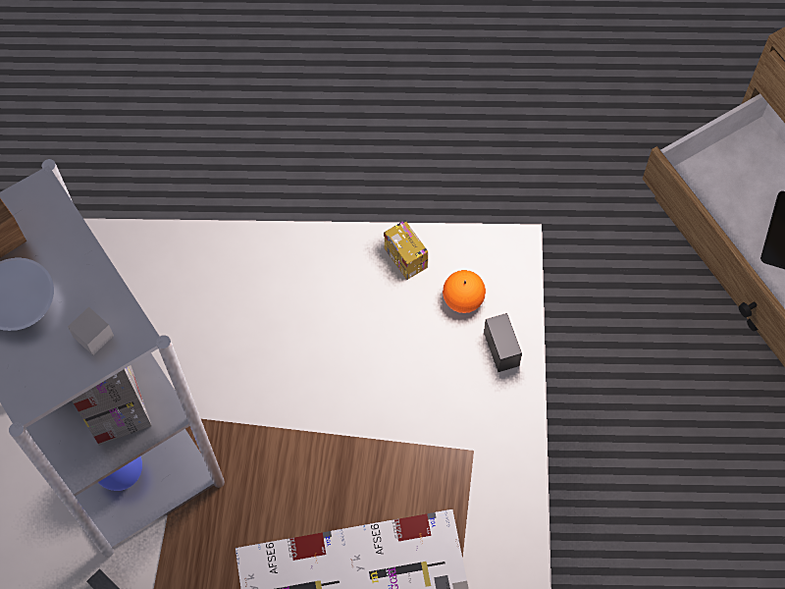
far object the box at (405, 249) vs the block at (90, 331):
the box
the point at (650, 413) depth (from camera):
3.0m
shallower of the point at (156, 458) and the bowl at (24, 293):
the bowl at (24, 293)
